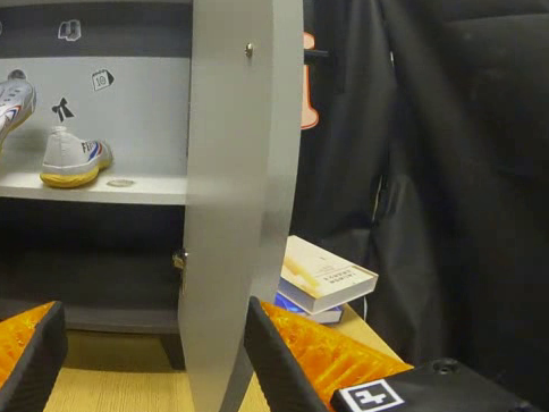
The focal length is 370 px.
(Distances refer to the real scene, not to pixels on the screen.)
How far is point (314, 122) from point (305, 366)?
91.7 cm

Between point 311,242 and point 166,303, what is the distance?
67.1 centimetres

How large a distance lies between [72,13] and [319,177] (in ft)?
2.581

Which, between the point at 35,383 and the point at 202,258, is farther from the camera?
the point at 202,258

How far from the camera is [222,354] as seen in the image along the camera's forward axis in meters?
0.211

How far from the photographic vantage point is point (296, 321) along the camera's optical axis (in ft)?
0.467

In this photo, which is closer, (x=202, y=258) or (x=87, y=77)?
(x=202, y=258)

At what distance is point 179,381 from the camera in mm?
459

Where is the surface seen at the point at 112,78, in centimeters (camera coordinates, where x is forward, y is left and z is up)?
(56.0, 28.1, 25.8)

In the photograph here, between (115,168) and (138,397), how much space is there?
1.259 feet

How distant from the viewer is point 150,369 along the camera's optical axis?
1.539ft

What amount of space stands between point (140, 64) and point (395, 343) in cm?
103.9

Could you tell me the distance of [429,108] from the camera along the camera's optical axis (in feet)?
2.816

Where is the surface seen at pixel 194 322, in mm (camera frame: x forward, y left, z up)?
(326, 68, -129)

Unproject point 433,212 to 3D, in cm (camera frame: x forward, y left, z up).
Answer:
(90.4, -43.4, -3.5)

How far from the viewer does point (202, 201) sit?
30.8cm

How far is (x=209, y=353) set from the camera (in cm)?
25.0

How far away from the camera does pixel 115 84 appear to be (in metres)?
0.565

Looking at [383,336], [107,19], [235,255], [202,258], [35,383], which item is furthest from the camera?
[383,336]

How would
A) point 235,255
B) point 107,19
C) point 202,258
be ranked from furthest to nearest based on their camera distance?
point 107,19, point 202,258, point 235,255

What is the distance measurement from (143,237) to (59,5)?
0.534 metres

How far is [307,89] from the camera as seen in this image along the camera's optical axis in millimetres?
943
